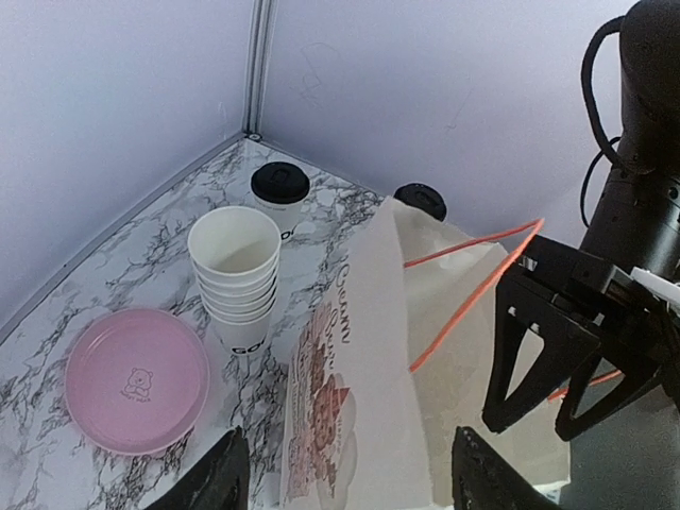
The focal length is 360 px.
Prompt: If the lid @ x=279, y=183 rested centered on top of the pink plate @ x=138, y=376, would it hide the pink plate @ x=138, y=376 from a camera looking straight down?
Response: no

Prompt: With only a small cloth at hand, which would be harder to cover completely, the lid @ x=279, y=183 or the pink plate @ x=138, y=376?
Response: the pink plate

